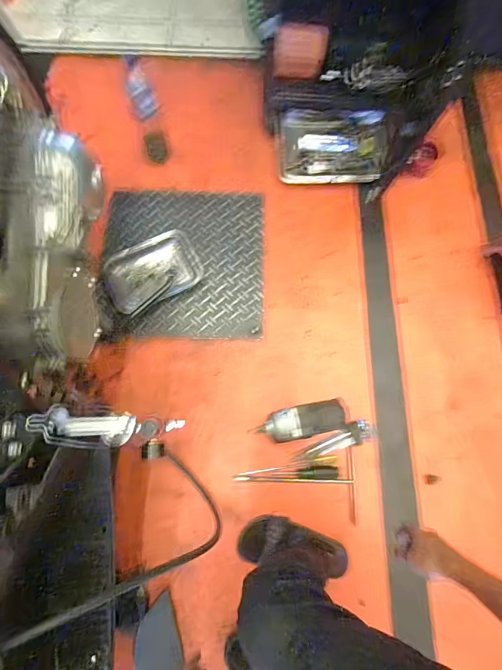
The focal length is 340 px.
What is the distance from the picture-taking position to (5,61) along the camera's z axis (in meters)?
0.698

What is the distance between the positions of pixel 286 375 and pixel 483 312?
60.6 cm

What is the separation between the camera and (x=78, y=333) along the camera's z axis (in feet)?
2.108

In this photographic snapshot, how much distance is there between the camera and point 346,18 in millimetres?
1042

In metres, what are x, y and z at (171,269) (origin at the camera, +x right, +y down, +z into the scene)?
(-0.238, -0.197, 1.030)

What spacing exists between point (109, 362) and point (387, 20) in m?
1.293

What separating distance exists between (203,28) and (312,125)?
2.485 feet

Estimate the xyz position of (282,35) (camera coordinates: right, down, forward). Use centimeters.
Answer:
(9.1, -86.4, 99.1)

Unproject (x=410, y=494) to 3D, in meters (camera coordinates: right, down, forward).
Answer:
(0.420, 0.420, 0.904)

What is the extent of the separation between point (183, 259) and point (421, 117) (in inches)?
34.12

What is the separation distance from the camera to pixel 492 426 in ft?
3.096

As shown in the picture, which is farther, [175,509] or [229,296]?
[229,296]

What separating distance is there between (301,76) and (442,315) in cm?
86.0

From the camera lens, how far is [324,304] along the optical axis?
3.297ft

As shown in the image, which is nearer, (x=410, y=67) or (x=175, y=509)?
(x=175, y=509)

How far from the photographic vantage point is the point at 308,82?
1092mm

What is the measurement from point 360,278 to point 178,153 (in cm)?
75.7

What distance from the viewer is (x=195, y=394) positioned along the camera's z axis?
37.07 inches

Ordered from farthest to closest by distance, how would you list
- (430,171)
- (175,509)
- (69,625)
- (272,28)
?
(430,171) > (272,28) > (175,509) > (69,625)

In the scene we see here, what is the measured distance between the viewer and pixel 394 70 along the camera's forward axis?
42.64 inches

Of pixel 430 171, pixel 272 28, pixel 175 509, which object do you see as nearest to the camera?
pixel 175 509

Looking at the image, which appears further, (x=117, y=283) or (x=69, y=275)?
(x=117, y=283)

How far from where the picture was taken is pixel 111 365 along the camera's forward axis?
92.2cm
